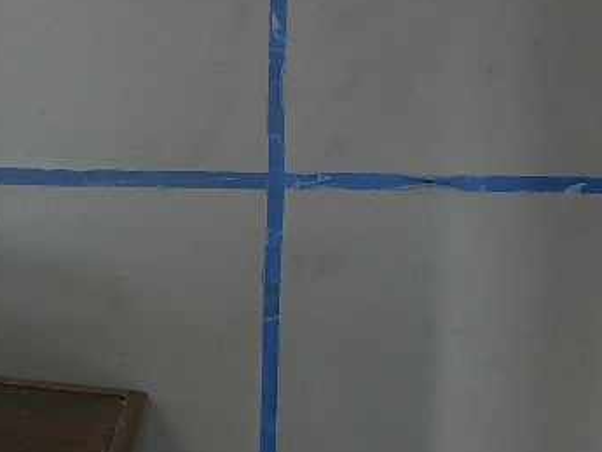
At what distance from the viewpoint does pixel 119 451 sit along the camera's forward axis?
38.9 centimetres

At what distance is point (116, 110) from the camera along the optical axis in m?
0.469

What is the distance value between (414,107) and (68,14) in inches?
8.19

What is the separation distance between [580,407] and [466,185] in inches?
6.09

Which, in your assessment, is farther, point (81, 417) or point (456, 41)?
point (456, 41)

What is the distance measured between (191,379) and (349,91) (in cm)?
19.7

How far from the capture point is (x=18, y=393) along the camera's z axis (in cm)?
45.5

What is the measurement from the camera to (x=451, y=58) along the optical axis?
0.485 meters

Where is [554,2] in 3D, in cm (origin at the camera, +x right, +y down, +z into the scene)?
(14.4, -12.8, 48.7)

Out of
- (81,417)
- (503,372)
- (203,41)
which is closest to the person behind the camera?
(81,417)

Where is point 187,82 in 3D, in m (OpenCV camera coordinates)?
(-0.066, -0.084, 0.472)

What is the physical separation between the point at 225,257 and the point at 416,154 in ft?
0.419

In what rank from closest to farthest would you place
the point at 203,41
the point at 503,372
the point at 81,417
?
the point at 81,417
the point at 203,41
the point at 503,372

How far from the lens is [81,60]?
46.5 centimetres

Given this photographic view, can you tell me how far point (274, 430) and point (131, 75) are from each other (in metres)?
0.231

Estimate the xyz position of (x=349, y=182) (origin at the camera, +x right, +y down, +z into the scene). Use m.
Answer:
(0.029, -0.026, 0.487)

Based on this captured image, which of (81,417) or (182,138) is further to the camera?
(182,138)

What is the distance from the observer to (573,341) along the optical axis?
510 millimetres

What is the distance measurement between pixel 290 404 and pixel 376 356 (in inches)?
2.35

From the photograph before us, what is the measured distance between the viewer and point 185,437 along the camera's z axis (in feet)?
1.621

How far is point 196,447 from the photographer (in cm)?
49.5

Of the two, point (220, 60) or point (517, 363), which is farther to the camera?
point (517, 363)

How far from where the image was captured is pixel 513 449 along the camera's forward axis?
1.686 ft
